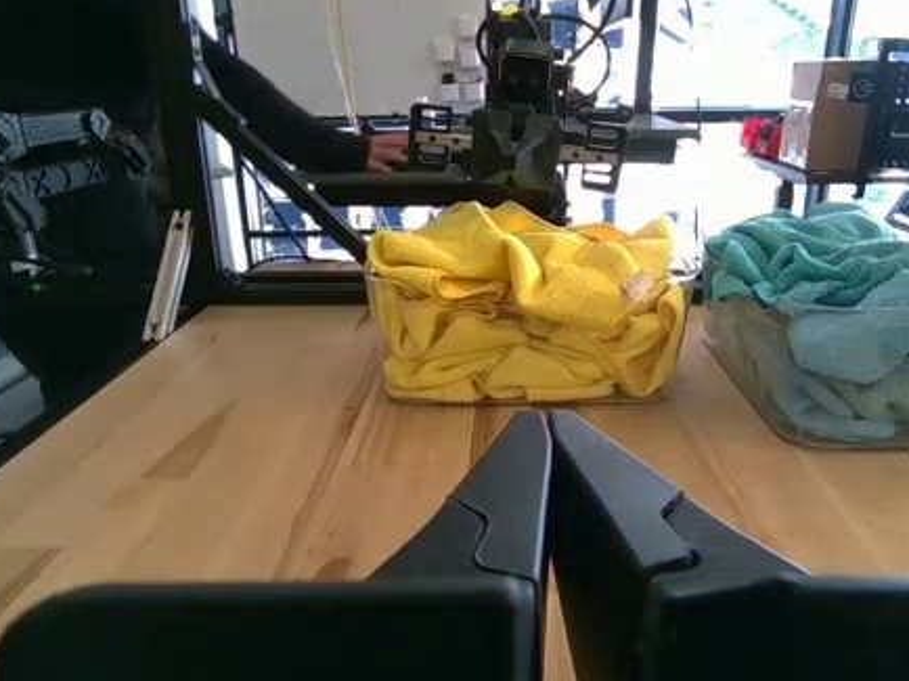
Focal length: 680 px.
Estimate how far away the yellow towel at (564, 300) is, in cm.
52.3
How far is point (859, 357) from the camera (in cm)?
46.9
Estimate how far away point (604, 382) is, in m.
0.528
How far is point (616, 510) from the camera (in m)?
0.072
